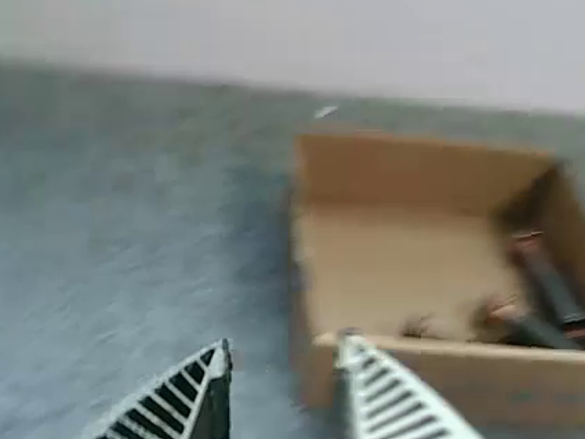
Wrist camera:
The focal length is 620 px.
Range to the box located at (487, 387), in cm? Roughly 26.0 cm
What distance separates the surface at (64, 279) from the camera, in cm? Roughly 31.0 cm
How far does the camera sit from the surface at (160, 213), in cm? Roughly 35.8 cm
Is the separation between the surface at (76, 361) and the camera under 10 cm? No
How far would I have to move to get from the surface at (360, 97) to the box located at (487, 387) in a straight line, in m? Roughly 0.281 m
